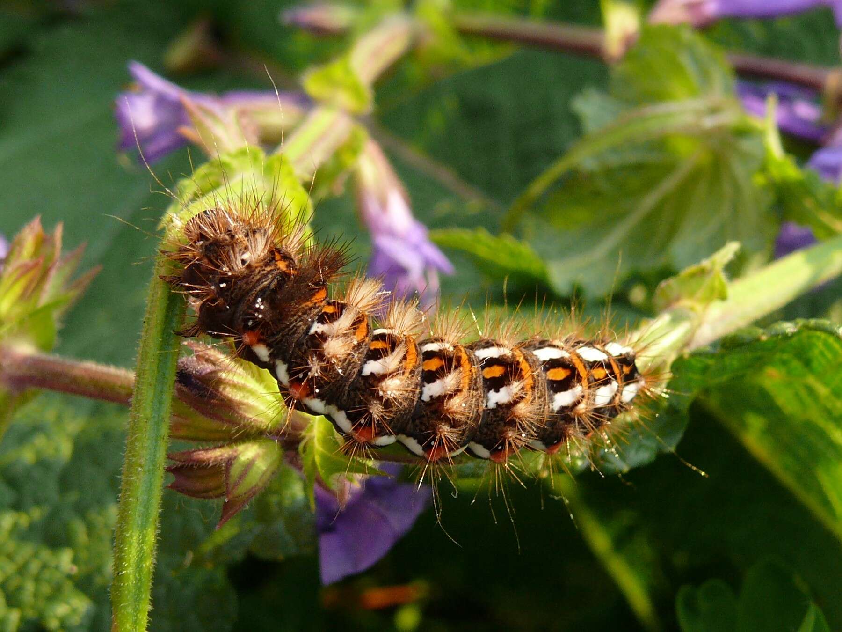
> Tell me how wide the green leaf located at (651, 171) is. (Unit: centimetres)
1.8
